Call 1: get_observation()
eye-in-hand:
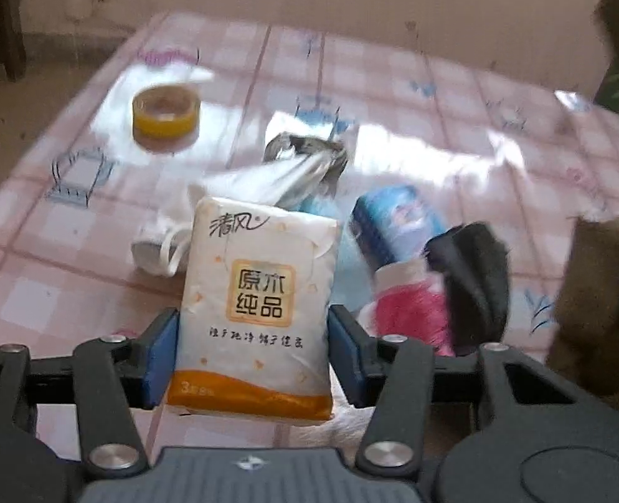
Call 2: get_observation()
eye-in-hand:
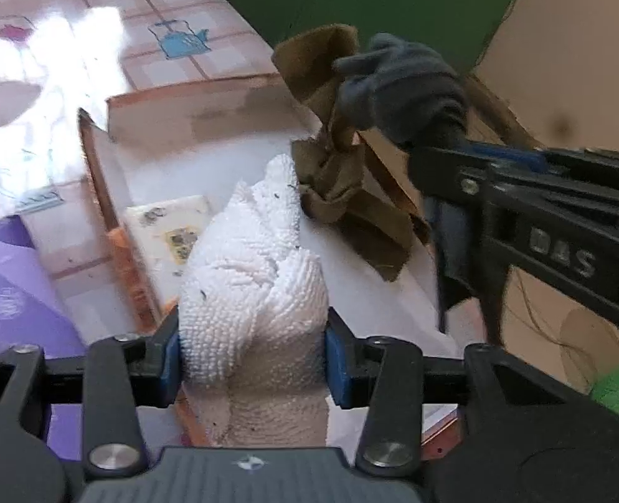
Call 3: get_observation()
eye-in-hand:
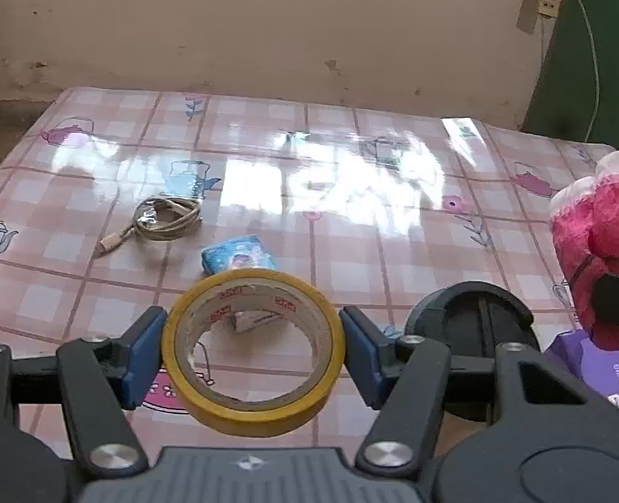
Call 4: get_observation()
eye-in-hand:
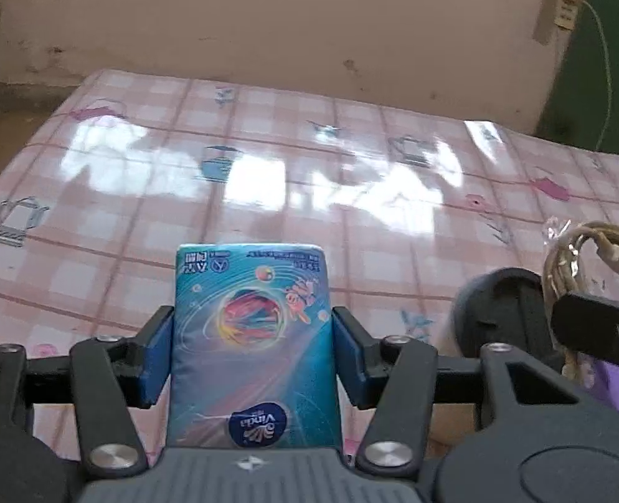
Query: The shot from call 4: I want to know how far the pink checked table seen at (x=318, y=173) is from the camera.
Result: about 506 millimeters
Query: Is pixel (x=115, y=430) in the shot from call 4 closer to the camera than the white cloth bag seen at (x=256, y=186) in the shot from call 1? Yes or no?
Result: yes
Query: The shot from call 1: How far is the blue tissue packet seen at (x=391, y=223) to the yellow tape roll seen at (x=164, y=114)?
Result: about 215 millimeters
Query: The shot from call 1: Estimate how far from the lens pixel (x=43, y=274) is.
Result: about 272 millimeters
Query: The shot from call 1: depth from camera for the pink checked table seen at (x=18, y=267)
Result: about 269 millimeters
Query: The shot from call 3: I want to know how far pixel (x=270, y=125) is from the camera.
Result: about 571 millimeters
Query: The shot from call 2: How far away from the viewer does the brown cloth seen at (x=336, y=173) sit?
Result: about 312 millimeters
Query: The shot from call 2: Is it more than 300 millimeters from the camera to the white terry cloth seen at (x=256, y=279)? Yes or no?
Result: no
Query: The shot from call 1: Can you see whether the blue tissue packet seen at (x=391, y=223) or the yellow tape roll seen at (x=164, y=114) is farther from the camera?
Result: the yellow tape roll
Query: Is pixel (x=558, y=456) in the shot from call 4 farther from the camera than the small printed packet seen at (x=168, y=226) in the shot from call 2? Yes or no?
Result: no
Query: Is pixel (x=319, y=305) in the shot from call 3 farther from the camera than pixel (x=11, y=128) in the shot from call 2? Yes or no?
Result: no
